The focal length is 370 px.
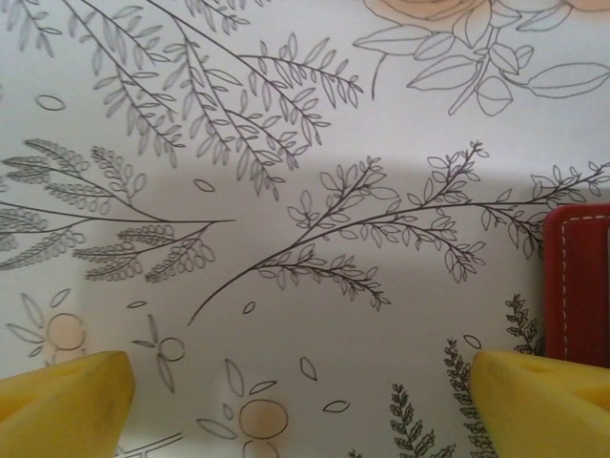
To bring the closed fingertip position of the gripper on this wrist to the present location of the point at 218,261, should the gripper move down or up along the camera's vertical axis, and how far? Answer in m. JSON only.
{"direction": "up", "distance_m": 0.026}

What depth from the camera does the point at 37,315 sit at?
0.327 feet

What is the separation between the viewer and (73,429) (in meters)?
0.066

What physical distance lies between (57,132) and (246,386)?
85 millimetres

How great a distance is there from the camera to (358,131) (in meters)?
0.095

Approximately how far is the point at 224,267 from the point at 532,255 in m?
0.079

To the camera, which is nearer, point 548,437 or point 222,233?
point 548,437

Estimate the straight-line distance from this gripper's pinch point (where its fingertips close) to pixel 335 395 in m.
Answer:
0.011

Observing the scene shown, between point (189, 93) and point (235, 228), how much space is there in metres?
0.038

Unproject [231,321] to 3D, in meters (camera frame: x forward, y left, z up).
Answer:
(0.097, 0.020, -0.024)

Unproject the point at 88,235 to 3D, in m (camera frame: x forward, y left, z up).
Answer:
(0.099, 0.059, -0.001)

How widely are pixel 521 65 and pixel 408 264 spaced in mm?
58

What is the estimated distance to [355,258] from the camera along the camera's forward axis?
0.096 metres

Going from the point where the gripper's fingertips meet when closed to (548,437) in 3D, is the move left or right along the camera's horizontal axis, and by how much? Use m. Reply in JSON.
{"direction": "right", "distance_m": 0.045}

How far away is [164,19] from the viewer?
0.097m

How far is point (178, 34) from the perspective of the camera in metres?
0.097

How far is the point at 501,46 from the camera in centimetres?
9.3

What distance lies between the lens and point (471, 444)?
3.75 inches

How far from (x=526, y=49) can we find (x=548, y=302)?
6.4cm

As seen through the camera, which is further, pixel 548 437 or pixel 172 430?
pixel 172 430

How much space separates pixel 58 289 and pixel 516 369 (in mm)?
115

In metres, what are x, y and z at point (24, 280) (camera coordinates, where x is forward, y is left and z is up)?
(0.100, 0.077, -0.014)

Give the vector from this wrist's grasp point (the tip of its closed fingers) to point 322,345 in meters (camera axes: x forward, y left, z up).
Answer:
(0.003, -0.002, 0.004)

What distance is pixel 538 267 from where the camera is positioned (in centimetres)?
9.4
